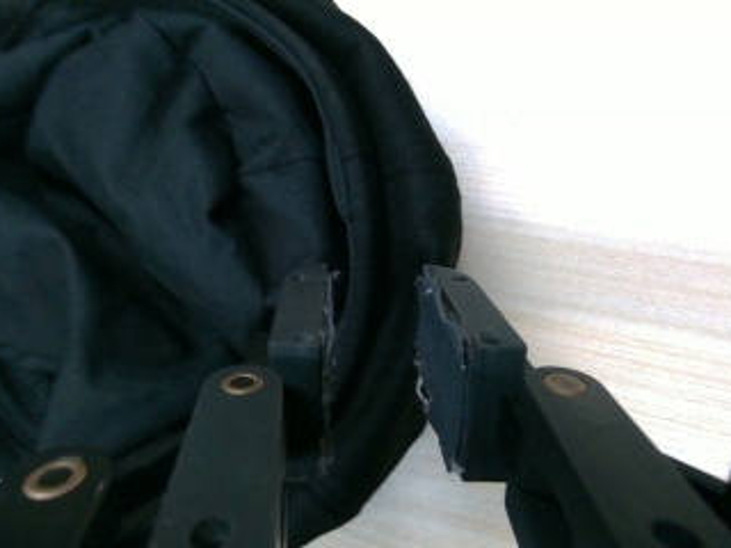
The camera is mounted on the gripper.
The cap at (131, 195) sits 5.7 inches from the camera.
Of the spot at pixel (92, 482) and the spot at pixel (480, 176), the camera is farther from the spot at pixel (480, 176).
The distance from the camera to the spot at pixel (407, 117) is 5.7 inches.
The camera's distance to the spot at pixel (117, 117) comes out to 5.9 inches.
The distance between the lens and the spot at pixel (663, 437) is 6.5 inches.
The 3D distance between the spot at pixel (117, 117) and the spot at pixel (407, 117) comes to 3.5 inches.
